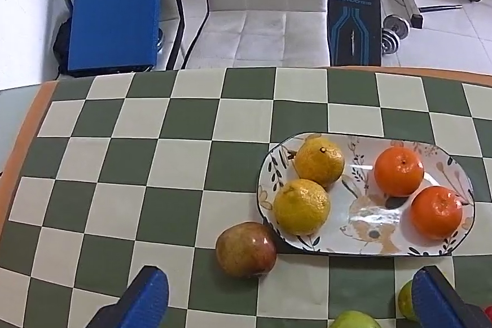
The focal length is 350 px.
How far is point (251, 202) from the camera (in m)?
0.422
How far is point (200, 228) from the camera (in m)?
0.405
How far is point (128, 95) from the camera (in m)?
0.502
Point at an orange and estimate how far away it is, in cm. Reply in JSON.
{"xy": [399, 173], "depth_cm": 38.8}
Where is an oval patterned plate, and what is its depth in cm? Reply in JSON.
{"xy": [368, 223], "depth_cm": 40.4}
